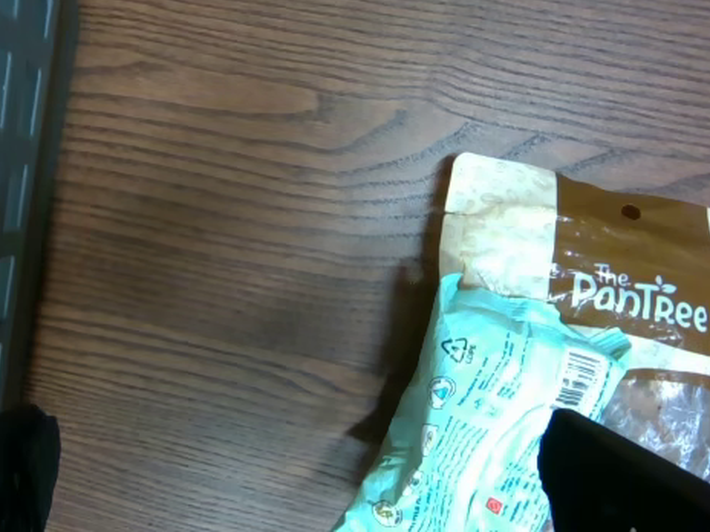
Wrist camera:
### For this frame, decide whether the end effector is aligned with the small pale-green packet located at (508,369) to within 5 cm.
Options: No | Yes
No

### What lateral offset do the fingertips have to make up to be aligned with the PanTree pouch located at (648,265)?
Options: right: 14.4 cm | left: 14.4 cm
right: 14.4 cm

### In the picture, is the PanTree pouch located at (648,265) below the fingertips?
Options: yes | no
no

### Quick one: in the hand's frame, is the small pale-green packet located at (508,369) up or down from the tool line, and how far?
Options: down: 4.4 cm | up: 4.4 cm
down: 4.4 cm

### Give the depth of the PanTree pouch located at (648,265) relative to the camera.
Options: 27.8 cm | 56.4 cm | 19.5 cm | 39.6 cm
19.5 cm

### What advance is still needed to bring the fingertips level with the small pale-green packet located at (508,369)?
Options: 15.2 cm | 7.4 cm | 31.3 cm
7.4 cm

